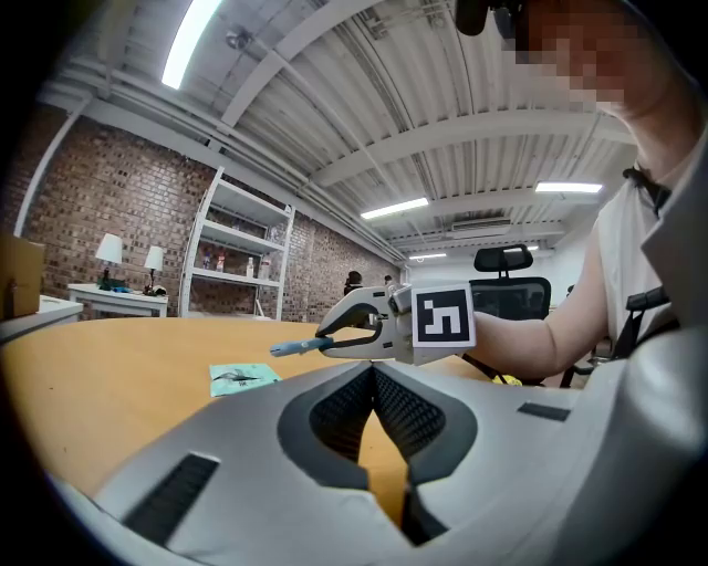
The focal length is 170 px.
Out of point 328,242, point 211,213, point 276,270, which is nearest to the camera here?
point 211,213

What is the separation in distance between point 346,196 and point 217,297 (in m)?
2.50

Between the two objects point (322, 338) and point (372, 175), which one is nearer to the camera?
point (322, 338)

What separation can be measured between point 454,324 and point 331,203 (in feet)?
9.14

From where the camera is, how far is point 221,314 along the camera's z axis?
4.516 ft

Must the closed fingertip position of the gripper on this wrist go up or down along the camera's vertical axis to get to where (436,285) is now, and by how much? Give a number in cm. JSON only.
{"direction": "up", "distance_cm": 4.6}

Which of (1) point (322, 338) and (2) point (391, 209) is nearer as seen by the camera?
(1) point (322, 338)

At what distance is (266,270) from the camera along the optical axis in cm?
156.7

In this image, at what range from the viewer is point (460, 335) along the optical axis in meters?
0.15

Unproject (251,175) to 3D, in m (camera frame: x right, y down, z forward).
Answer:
(-1.355, -1.309, 1.680)

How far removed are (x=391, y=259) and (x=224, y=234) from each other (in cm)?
398.1

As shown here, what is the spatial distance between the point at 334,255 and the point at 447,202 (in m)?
2.24

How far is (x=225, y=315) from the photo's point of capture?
1.36 m

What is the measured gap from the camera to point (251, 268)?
137.8 cm

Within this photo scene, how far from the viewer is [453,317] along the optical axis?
155mm

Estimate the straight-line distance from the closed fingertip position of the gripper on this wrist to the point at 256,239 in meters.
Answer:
1.70

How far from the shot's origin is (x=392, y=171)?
2.21 metres

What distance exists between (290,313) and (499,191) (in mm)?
3829

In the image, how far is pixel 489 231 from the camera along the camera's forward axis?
3079 millimetres

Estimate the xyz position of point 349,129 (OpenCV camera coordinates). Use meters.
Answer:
(-0.118, -1.624, 1.452)

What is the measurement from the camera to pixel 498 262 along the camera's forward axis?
803 millimetres

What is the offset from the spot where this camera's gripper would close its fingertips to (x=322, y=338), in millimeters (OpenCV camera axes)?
(-57, 25, 100)

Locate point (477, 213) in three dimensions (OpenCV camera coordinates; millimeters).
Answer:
(2433, -1362, 2925)

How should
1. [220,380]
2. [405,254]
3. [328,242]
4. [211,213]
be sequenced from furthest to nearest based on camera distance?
[405,254] → [328,242] → [211,213] → [220,380]

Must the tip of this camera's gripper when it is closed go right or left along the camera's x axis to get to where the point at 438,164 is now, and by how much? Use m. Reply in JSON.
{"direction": "right", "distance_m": 1.090}

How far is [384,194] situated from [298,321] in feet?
8.32

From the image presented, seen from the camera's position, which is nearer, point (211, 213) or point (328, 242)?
point (211, 213)
